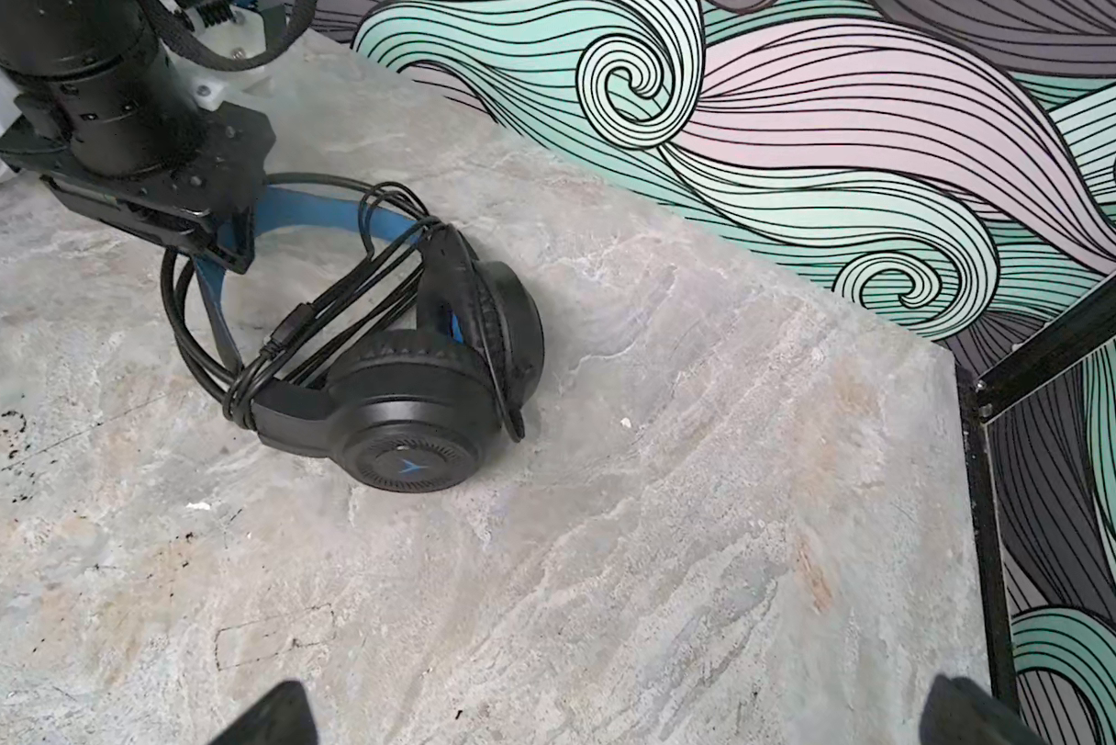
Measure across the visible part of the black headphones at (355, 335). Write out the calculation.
Real size ≈ 15.7 cm
Edge pixels: (236, 423), (473, 249)
Size in pixels = √((473 - 236)² + (423 - 249)²) = 294 px
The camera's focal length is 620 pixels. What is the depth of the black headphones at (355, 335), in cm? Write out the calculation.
Depth = focal length × real size / size in pixels = 620 × 15.7 / 294 = 33.1 cm
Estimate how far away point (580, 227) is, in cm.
57.9
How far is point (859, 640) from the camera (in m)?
0.439
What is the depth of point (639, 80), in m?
0.584
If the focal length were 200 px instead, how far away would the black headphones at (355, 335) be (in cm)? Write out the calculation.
Depth = focal length × real size / size in pixels = 200 × 15.7 / 294 = 10.7 cm
